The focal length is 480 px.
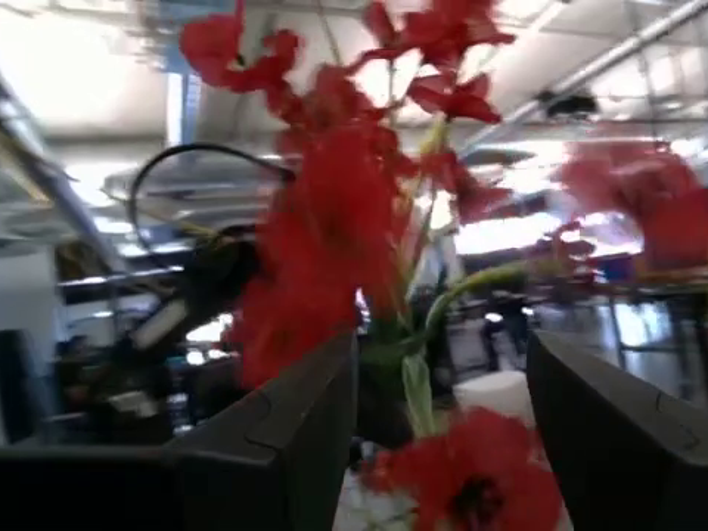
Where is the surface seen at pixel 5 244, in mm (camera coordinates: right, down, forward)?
(-3147, -192, 4640)

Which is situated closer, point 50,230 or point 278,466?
point 278,466

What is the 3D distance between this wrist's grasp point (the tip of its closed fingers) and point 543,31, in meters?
3.618

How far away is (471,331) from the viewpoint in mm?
5032

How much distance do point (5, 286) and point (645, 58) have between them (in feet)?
18.761

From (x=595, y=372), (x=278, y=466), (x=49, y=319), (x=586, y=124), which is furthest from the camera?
(x=49, y=319)

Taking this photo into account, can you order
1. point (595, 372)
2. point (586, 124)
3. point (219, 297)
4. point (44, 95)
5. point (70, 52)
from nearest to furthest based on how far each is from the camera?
point (595, 372) < point (219, 297) < point (70, 52) < point (44, 95) < point (586, 124)

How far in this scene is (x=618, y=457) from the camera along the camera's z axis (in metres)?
0.065

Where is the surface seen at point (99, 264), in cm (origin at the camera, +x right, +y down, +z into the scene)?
(-231.9, -0.5, 462.0)

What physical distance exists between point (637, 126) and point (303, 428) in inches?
190.09

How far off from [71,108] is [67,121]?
7.43 inches

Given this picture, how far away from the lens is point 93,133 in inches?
151.82

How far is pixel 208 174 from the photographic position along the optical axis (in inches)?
175.55

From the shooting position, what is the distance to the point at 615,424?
6.5cm

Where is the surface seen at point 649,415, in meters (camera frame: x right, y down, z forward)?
(0.041, 0.021, 0.062)

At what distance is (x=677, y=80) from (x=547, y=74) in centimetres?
115.6

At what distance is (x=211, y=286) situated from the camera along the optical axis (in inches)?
16.39

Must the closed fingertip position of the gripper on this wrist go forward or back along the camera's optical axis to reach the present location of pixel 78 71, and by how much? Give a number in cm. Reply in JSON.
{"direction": "forward", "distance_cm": 296.5}

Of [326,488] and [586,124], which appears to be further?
[586,124]

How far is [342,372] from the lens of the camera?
8.5 cm

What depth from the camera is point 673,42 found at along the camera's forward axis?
3.242 m

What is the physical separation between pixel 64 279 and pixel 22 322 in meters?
0.523

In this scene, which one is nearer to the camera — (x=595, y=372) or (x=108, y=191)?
(x=595, y=372)

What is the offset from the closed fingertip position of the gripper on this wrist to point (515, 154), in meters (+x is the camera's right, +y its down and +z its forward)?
(1.437, -1.022, 4.095)

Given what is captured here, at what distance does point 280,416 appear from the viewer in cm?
6.7

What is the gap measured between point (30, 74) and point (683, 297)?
416.3 cm

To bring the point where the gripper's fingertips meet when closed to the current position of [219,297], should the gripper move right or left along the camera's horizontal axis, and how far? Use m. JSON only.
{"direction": "left", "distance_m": 0.135}
